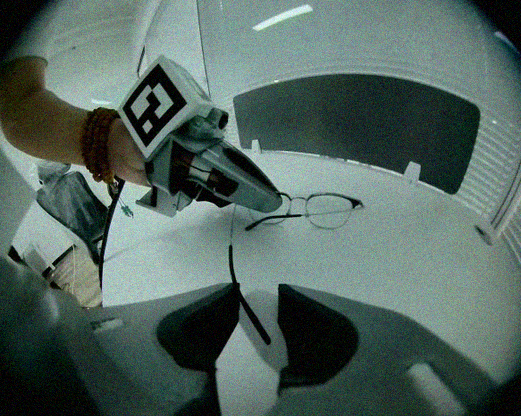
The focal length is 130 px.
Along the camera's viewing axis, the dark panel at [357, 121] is twenty-eight centimetres out.
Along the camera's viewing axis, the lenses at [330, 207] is twenty-one centimetres out.
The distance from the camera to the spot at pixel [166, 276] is fourteen centimetres.
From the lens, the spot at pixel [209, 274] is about fourteen centimetres away.
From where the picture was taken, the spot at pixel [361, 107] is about twenty-five centimetres away.
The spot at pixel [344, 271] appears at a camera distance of twelve centimetres.
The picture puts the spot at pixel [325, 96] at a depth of thirty centimetres.
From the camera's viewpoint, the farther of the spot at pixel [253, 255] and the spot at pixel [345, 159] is the spot at pixel [345, 159].
